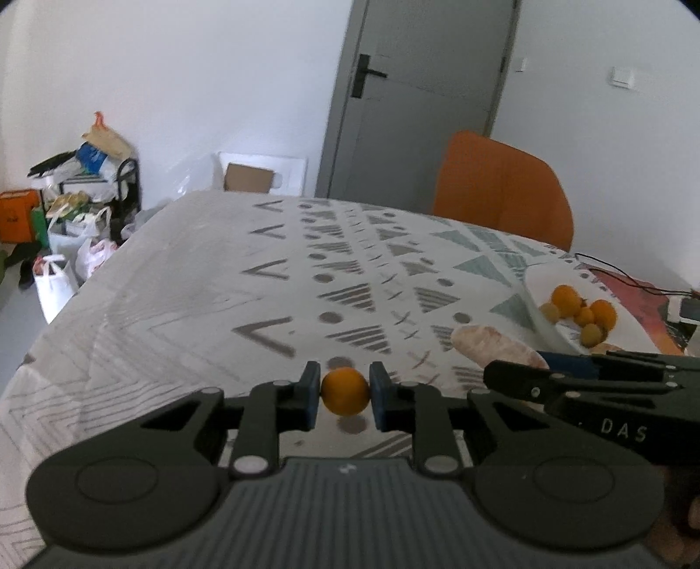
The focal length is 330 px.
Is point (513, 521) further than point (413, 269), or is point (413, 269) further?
point (413, 269)

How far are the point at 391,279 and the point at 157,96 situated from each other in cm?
169.4

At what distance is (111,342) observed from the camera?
0.184 metres

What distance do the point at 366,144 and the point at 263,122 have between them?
540 millimetres

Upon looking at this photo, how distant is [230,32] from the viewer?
44.11 inches

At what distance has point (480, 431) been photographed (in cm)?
7.8

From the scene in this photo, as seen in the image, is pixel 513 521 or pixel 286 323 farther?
pixel 286 323

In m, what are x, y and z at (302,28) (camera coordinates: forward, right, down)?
(1.164, -0.216, -1.264)

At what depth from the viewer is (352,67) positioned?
1.302 metres

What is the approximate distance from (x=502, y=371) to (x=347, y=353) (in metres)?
0.110

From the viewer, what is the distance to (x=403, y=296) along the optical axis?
29.9 centimetres

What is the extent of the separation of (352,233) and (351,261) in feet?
0.256

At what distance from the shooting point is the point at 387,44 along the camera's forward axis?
4.084 feet

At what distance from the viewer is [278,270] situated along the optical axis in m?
0.297

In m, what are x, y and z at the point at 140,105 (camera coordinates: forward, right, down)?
(1.232, -1.082, -0.979)

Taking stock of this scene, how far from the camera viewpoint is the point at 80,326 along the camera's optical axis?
0.607ft

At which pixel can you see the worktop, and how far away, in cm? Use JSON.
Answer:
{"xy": [184, 289], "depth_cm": 24.8}

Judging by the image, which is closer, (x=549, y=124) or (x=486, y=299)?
(x=486, y=299)
